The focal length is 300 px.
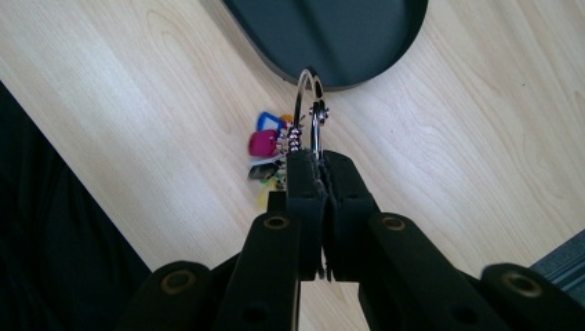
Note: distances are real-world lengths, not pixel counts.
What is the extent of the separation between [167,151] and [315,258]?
22.8 cm

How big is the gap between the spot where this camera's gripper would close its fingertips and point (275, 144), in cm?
16.0

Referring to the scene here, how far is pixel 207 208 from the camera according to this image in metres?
0.278

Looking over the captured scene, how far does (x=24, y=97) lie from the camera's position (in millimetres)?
260

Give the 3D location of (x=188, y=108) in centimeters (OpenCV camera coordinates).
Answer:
(-9.3, -5.1, 26.9)

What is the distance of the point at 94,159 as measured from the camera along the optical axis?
0.881ft

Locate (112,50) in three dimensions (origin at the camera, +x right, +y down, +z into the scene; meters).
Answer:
(-0.157, -0.101, 0.261)

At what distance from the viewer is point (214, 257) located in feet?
0.925

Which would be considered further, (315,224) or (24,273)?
(24,273)

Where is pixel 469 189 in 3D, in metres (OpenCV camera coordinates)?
(0.172, 0.024, 0.289)

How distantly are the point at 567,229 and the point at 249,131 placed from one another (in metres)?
0.330

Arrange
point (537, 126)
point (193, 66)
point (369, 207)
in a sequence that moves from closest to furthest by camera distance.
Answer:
point (369, 207) < point (193, 66) < point (537, 126)

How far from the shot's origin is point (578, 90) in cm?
28.6

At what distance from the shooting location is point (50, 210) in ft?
0.929

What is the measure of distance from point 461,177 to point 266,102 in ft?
0.650

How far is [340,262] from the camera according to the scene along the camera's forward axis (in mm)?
82

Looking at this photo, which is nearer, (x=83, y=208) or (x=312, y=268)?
(x=312, y=268)

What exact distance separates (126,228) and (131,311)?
0.852 feet

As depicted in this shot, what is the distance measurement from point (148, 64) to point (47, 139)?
119 millimetres

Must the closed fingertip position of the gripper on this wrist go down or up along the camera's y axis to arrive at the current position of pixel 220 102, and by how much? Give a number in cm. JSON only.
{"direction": "up", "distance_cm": 6.3}

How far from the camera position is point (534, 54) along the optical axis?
0.280 m

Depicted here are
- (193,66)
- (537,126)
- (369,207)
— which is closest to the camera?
(369,207)

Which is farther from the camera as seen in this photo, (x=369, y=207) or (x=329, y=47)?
(x=329, y=47)

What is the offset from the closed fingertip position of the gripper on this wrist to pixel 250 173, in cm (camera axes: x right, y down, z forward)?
(-4.7, 0.1, 16.3)

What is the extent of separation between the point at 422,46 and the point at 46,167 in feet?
1.216

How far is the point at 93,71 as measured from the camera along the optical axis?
0.858 ft

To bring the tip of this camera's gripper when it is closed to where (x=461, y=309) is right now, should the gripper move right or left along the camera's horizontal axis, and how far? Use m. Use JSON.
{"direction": "right", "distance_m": 0.019}
